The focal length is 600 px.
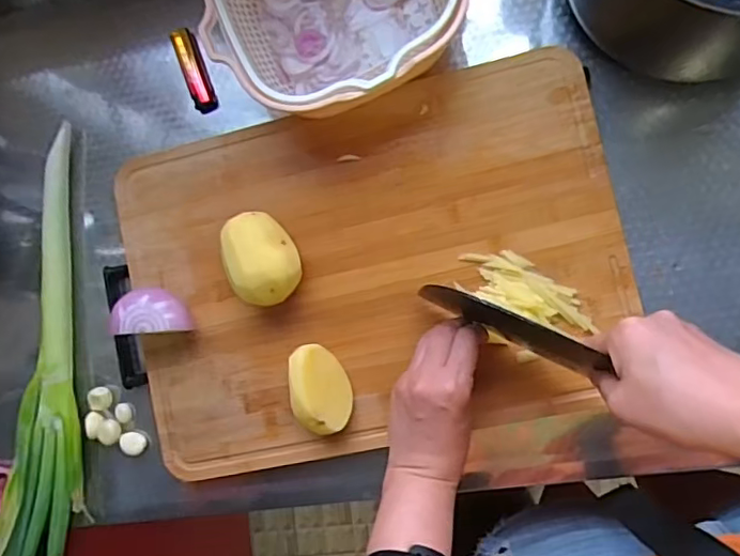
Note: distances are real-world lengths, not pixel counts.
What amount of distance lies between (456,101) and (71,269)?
40.9 centimetres

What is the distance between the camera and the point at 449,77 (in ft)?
1.793

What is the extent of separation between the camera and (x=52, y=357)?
22.71 inches

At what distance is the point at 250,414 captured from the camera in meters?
0.559

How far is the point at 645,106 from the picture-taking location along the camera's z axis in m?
0.525

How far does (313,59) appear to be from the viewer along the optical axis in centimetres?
54.7

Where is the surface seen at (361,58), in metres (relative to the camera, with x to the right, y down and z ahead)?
(-0.007, -0.200, 0.547)

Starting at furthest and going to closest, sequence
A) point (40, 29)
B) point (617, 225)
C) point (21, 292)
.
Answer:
point (40, 29) > point (21, 292) > point (617, 225)

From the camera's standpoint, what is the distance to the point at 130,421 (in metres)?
0.598

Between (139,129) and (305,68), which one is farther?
(139,129)

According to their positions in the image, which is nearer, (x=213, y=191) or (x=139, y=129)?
(x=213, y=191)

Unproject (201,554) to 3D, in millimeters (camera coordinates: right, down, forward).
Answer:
(-284, 465, 1011)

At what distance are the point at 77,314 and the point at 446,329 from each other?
15.03 inches

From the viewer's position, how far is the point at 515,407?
52.3cm

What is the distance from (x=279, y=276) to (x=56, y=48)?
2.050 feet

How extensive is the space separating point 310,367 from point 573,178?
27.8cm

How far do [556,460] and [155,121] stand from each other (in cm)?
82.5

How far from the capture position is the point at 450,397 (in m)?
0.441

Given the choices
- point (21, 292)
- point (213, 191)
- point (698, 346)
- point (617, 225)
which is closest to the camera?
point (698, 346)

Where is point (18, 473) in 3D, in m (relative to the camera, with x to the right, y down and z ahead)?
(-0.339, 0.189, 0.581)

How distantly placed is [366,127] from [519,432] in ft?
1.572

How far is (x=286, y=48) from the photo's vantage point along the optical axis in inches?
21.59

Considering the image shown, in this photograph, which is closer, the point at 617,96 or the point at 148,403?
the point at 617,96
